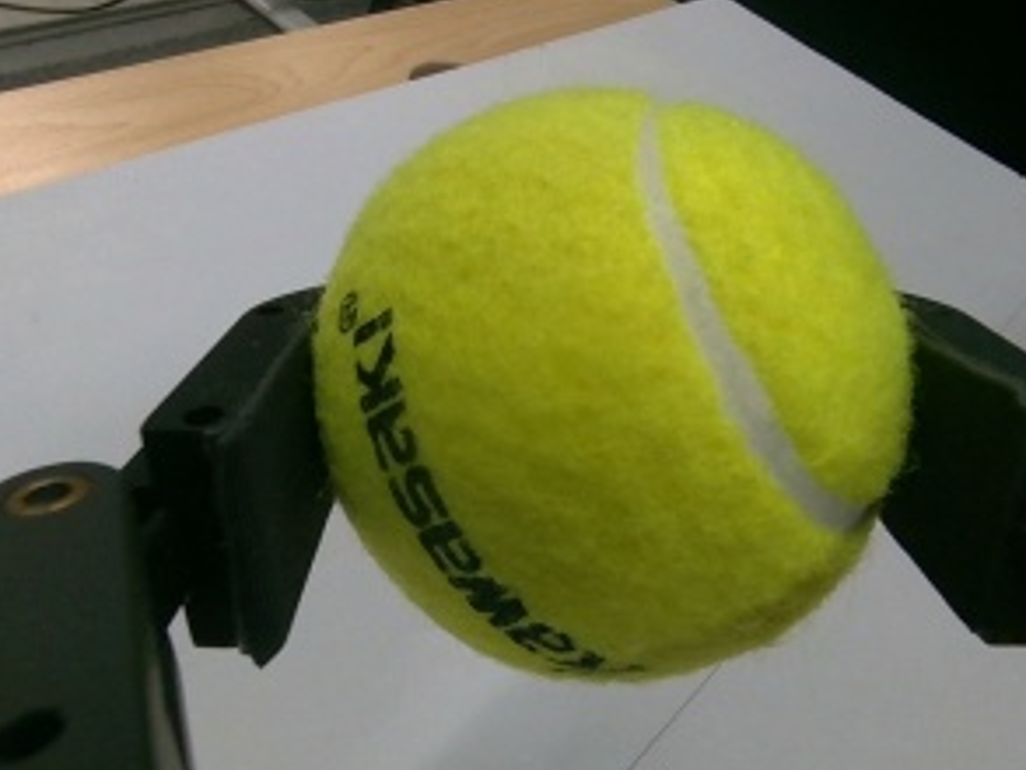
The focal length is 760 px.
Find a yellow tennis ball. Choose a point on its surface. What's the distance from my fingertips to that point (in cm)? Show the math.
Where the fingertips would meet: at (579, 373), depth ~ 10.8 cm
Yellow tennis ball: at (618, 379), depth ~ 5.5 cm
Forward = object depth - fingertip depth = 5.5 - 10.8 = -5.3 cm
Right of the fingertips ~ 0.1 cm
Down from the fingertips ~ 0.3 cm
Distance = sqrt(forward**2 + right**2 + down**2) = sqrt((-5.3)**2 + 0.1**2 + 0.3**2) = 5.3 cm
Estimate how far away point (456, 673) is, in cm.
20.9
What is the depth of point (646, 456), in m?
0.056
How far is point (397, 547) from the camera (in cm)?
6.8
